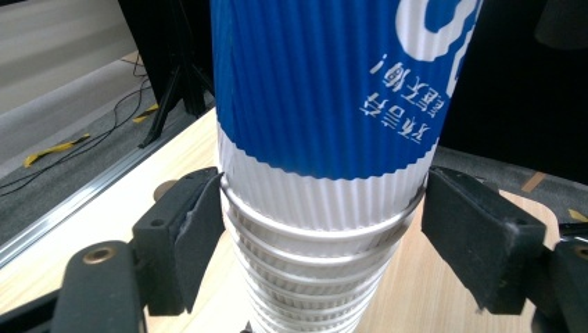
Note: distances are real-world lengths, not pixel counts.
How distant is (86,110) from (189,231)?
1.972 metres

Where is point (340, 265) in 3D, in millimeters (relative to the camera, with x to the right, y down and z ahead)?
(14, 28, 85)

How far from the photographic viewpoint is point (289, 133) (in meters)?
0.063

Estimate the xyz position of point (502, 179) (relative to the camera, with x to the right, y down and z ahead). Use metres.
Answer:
(0.953, 0.063, 1.351)

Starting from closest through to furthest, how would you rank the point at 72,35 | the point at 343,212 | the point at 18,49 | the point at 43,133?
the point at 343,212 < the point at 18,49 < the point at 72,35 < the point at 43,133

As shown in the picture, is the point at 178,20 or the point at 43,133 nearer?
the point at 178,20

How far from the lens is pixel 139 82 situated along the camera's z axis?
1906 mm

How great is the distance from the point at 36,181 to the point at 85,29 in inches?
28.35

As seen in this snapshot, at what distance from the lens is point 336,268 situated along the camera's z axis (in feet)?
0.284

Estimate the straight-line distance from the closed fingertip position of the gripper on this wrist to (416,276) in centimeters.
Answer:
31.2

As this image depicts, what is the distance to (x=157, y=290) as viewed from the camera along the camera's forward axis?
0.216 feet

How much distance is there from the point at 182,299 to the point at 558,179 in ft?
6.192

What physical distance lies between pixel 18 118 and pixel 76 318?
6.842ft

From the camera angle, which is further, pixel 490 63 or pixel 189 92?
pixel 189 92

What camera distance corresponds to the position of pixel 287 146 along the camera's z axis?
0.214 feet

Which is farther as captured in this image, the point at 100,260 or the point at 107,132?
the point at 107,132

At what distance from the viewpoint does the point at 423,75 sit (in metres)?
0.056

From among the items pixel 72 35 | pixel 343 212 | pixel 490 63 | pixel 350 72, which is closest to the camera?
pixel 350 72

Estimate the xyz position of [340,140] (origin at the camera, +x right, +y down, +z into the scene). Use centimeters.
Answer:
(1.0, -0.5, 6.2)

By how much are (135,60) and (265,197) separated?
235.8 centimetres

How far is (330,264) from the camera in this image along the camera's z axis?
0.084 meters

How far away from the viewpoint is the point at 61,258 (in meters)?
0.357

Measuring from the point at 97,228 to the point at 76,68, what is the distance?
140.8 centimetres

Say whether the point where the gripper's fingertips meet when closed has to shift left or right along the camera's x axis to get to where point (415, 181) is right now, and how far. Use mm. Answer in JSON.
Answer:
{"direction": "right", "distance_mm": 21}

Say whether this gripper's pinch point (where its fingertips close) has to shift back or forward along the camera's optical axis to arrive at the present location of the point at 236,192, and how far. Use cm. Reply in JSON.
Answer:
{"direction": "back", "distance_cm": 2.7}

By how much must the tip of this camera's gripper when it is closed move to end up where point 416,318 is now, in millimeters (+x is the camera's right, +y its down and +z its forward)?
(125, 160, 213)

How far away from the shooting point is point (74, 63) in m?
1.404
